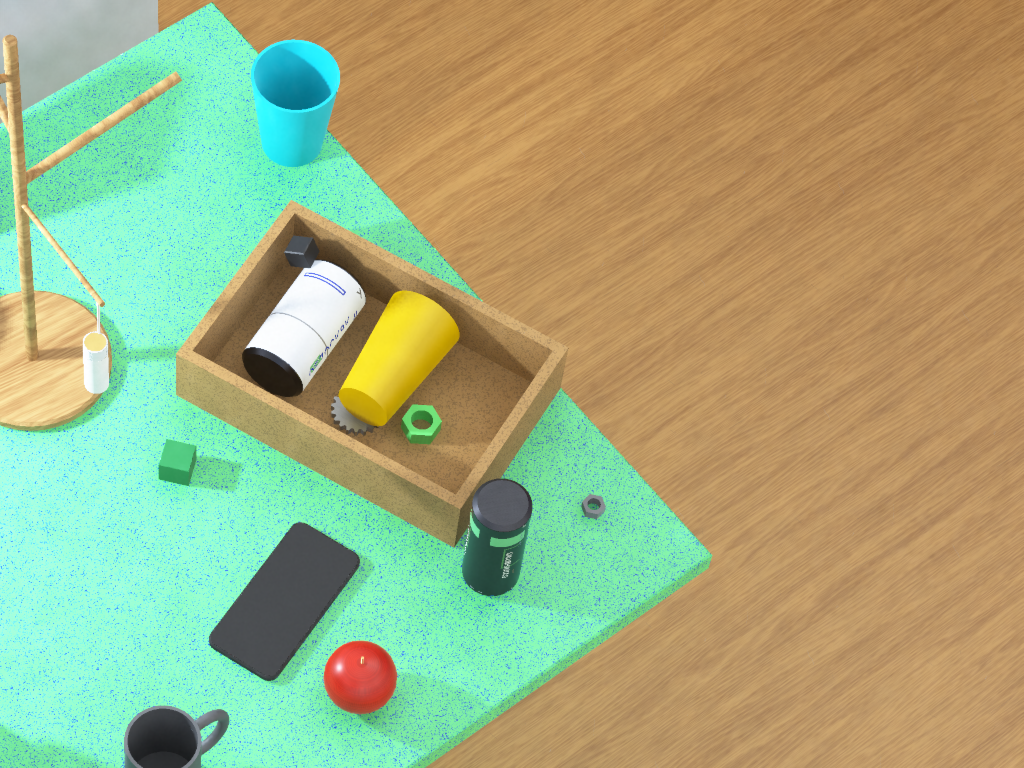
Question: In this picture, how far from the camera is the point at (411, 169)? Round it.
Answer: 4.2 m.

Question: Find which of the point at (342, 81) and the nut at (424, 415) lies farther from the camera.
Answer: The point at (342, 81).

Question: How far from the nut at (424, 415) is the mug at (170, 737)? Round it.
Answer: 0.4 m.

